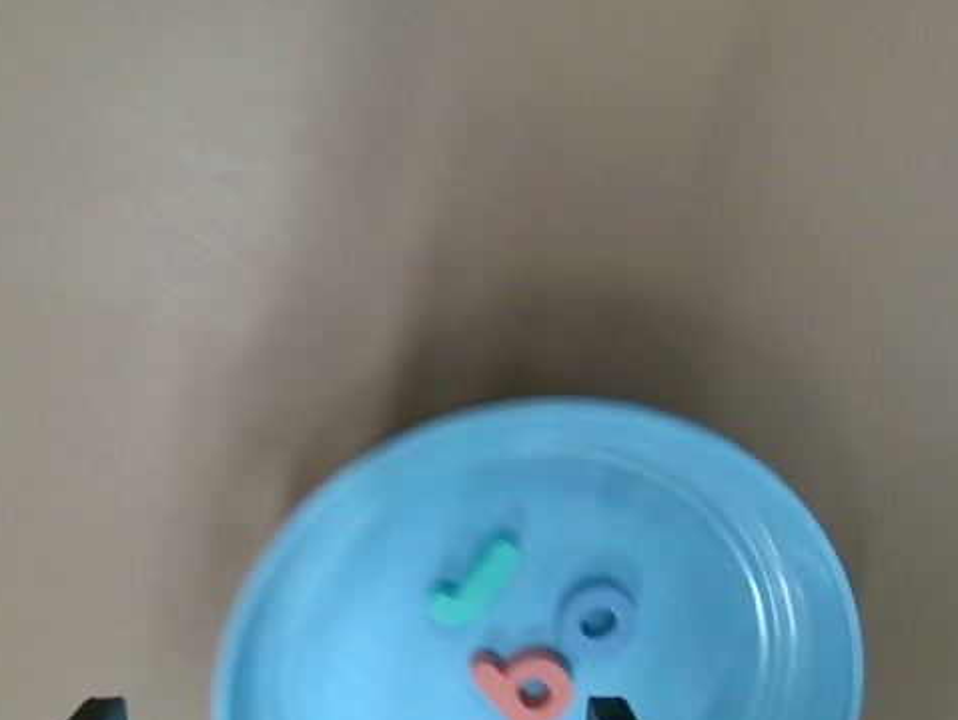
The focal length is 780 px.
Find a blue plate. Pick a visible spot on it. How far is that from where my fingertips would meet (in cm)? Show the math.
Where the fingertips would meet: pixel (360, 713), depth ≈ 16.4 cm
Blue plate: pixel (526, 560), depth ≈ 24.1 cm
Forward = object depth - fingertip depth = 24.1 - 16.4 = 7.7 cm
Right of the fingertips ≈ 4.7 cm
Down from the fingertips ≈ -1.9 cm
Total distance = √(forward² + right² + down²) = √(7.7² + 4.7² + (-1.9)²) = 9.2 cm
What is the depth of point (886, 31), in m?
0.22
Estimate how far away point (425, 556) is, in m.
0.24
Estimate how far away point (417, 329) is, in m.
0.23
